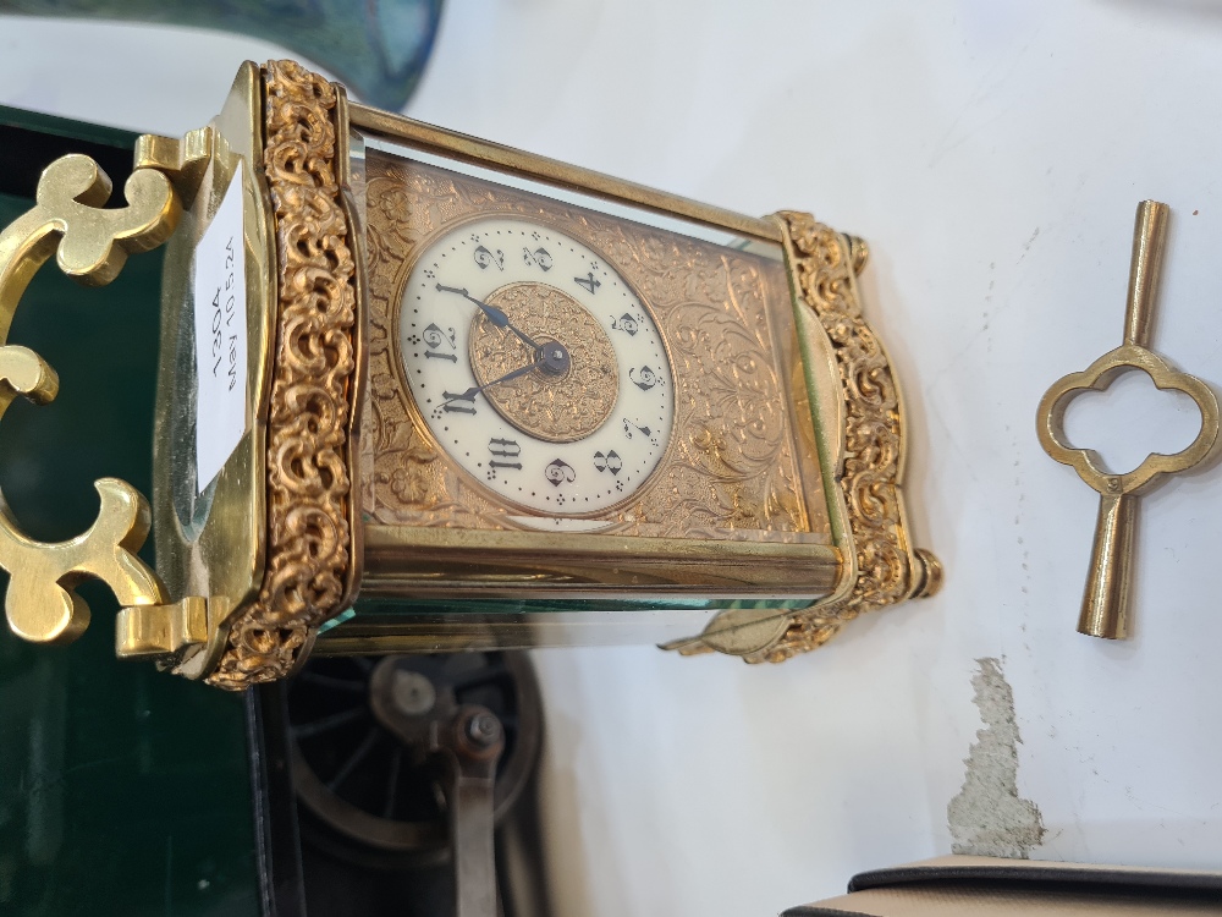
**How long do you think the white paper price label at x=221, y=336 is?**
46 millimeters

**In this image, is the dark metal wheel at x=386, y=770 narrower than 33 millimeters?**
nope

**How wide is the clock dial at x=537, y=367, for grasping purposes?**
47 millimeters

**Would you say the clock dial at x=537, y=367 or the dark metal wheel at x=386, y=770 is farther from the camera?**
the dark metal wheel

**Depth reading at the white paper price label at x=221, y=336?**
219 millimeters

